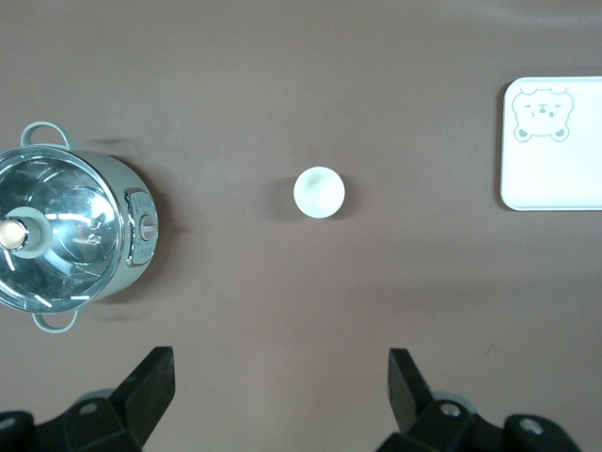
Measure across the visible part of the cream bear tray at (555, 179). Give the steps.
True size ≈ 22.2 cm
Edges: (551, 77), (551, 210)
Size in pixels = 210 - 77 = 133 px
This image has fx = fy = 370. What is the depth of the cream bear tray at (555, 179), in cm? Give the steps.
Distance = focal length * true size / size in pixels = 370 * 22.2 / 133 = 61.8 cm
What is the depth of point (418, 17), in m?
0.608
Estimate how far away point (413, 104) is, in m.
0.620
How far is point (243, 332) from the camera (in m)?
0.661
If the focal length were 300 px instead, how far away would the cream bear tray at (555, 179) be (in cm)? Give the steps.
Distance = focal length * true size / size in pixels = 300 * 22.2 / 133 = 50.1 cm
